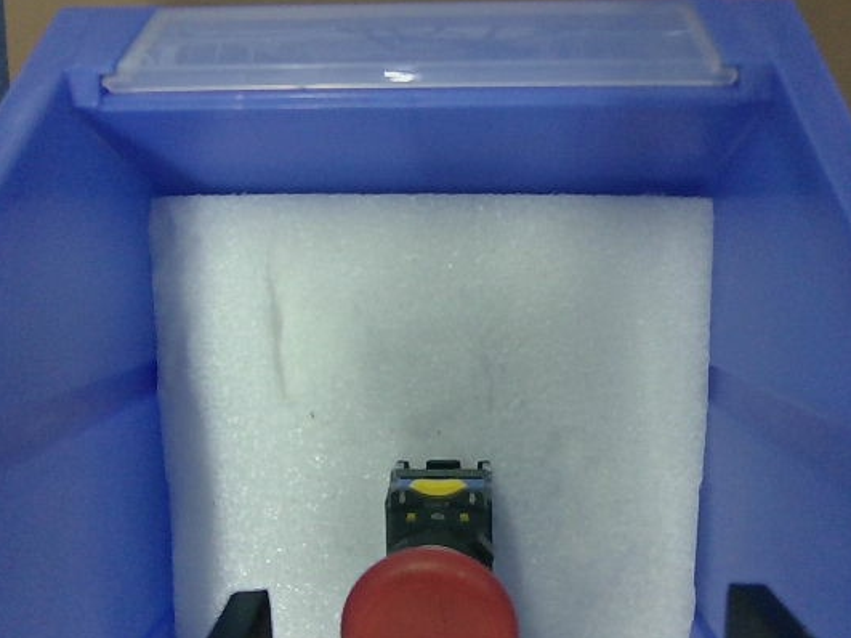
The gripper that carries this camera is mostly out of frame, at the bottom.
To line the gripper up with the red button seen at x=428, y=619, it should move 1.4cm to the left and 0.0cm down.
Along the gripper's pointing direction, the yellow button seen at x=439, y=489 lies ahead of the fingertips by 3.4cm.
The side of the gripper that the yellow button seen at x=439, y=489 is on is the left.
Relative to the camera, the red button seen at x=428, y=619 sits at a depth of 15.6cm.
